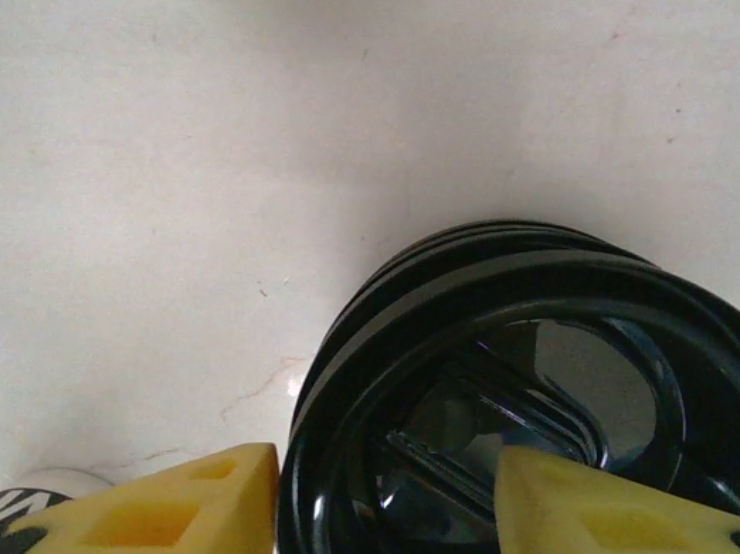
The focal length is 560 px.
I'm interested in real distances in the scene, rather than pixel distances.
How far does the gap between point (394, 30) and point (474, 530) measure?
11.1 cm

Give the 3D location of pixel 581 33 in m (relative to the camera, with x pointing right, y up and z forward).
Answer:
(0.047, 0.054, 0.122)

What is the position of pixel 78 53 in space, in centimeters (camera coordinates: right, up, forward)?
(-7.4, 5.7, 14.1)

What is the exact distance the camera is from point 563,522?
0.066m

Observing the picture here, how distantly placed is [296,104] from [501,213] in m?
0.057

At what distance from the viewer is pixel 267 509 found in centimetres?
8.6

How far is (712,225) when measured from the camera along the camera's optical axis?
0.427 ft

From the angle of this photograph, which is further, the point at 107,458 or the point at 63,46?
the point at 107,458

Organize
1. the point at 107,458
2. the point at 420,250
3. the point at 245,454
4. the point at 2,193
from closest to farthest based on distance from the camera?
the point at 245,454 < the point at 420,250 < the point at 2,193 < the point at 107,458

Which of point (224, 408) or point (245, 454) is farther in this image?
point (224, 408)

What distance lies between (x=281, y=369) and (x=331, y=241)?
41 mm

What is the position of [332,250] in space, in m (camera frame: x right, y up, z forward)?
(-0.010, 0.007, 0.147)

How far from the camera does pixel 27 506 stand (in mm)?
165

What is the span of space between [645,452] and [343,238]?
0.283ft

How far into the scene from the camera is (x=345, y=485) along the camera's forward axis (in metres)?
0.101

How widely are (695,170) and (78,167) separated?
15.6 cm

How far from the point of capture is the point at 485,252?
0.114 meters

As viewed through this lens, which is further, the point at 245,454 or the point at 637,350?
the point at 637,350

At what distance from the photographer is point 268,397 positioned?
0.165 metres

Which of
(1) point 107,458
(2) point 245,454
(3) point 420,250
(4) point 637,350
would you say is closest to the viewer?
(2) point 245,454

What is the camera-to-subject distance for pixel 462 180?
13.6 centimetres

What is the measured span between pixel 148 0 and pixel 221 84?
26 mm

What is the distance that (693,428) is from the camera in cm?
11.3
